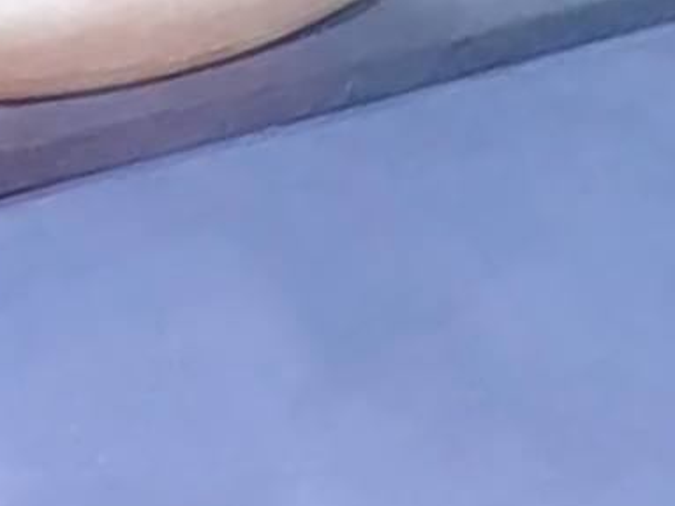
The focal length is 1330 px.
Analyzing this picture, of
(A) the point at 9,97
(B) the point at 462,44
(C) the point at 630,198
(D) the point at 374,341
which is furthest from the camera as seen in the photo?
(B) the point at 462,44

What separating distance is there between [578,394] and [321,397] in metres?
0.127

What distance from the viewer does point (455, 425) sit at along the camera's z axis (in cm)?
64.2

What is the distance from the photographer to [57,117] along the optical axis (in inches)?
35.82

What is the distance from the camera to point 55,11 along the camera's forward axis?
0.916 meters

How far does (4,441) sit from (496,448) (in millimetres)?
247

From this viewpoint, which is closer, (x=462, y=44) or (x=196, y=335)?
(x=196, y=335)

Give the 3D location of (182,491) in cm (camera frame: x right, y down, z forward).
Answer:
(-7.2, 11.1, 62.8)

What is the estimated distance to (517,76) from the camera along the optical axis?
3.276 feet

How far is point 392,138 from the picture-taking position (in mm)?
895

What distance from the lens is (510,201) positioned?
0.792 meters

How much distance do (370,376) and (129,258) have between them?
0.619 ft

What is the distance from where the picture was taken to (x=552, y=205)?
78.9cm

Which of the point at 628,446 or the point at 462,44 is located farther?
the point at 462,44

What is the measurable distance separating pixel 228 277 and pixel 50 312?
0.101 m

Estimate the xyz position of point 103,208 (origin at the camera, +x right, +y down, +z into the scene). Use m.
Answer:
(-0.150, -0.028, 0.856)

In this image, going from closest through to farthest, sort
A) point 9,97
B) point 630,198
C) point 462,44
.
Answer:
point 630,198
point 9,97
point 462,44

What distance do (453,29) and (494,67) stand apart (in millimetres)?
43

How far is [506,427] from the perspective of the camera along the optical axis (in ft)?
2.086

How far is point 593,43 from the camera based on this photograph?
1042mm

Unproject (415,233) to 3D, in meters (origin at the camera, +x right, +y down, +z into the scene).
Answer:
(0.045, -0.011, 0.770)

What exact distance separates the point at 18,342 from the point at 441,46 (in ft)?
1.384

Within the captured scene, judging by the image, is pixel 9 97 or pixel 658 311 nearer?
pixel 658 311
